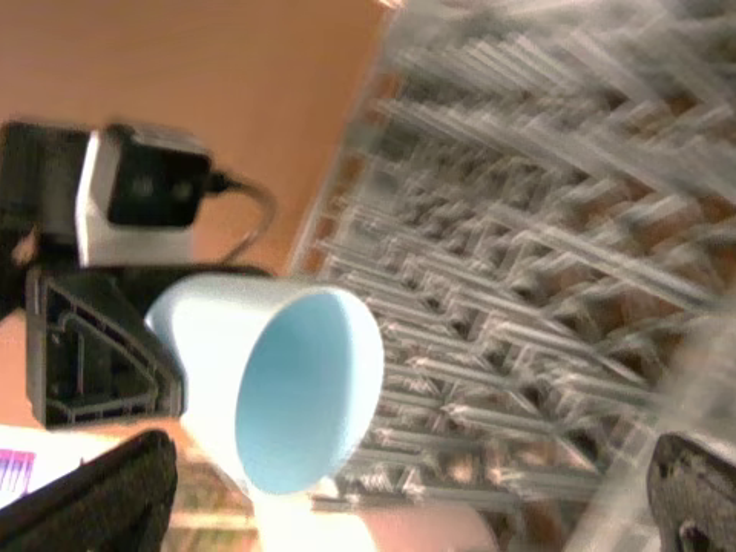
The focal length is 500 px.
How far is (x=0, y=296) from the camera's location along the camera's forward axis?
0.916 ft

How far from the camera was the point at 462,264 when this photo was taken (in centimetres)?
43.5

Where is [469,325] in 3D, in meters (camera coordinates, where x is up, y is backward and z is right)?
(-0.041, -0.407, 0.085)

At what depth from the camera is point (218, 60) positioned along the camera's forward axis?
0.74 metres

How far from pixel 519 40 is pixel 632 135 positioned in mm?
132

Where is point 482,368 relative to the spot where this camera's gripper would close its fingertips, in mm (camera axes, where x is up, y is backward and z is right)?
(-36, -281, 80)

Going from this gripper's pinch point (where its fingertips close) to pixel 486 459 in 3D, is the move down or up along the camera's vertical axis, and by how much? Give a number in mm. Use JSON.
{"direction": "down", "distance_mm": 98}

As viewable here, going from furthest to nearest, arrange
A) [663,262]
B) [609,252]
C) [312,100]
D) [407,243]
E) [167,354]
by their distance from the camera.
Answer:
[312,100] > [407,243] > [609,252] > [663,262] > [167,354]

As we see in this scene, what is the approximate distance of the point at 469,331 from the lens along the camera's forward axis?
0.40 m

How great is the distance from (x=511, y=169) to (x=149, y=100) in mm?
555

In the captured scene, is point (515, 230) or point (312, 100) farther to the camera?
point (312, 100)

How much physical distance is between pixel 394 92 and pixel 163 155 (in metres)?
0.40

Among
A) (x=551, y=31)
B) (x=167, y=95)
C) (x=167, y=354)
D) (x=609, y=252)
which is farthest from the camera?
(x=167, y=95)

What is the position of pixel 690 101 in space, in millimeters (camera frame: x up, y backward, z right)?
(104, -278, 192)

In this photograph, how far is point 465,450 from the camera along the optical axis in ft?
1.15

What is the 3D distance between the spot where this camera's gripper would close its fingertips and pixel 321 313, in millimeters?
106

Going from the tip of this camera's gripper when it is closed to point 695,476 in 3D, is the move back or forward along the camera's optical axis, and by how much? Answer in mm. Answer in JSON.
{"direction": "back", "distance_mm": 19}

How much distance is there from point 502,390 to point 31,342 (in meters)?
0.27

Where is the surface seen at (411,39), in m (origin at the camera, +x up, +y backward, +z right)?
(0.262, -0.546, 0.049)

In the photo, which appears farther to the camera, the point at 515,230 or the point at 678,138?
the point at 515,230

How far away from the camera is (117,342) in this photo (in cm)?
20.1

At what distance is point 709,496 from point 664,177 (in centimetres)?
23.3

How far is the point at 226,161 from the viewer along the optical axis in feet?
2.57

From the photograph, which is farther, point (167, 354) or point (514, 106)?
point (514, 106)

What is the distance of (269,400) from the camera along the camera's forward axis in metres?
0.20

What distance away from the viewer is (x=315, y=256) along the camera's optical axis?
607 millimetres

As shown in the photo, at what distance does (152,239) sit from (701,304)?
0.27 m
